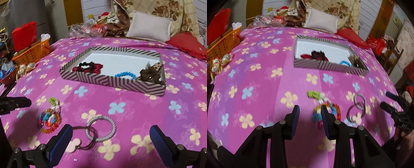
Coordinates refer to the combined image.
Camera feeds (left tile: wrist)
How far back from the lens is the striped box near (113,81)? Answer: 261 millimetres
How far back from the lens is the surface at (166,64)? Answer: 356 millimetres
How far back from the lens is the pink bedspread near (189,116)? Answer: 164 millimetres
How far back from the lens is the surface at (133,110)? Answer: 208 millimetres
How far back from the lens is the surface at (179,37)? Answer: 577 millimetres
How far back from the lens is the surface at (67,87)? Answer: 303 millimetres
